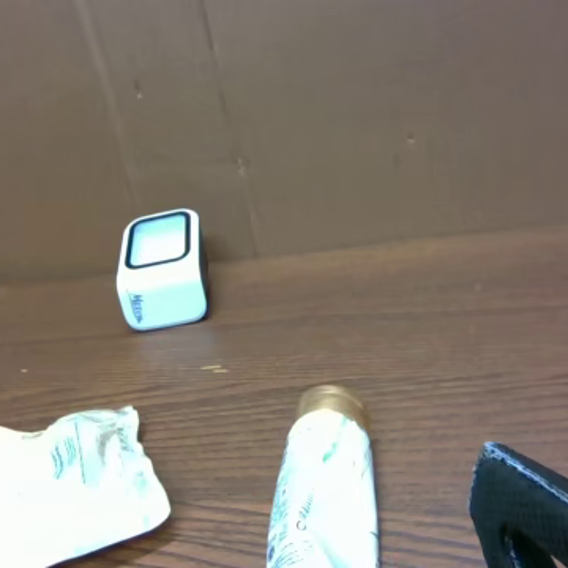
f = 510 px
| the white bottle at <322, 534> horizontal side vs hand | right |
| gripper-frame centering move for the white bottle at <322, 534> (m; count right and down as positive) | 0.047, 0.134 |
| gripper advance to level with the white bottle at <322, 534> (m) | 0.096 |
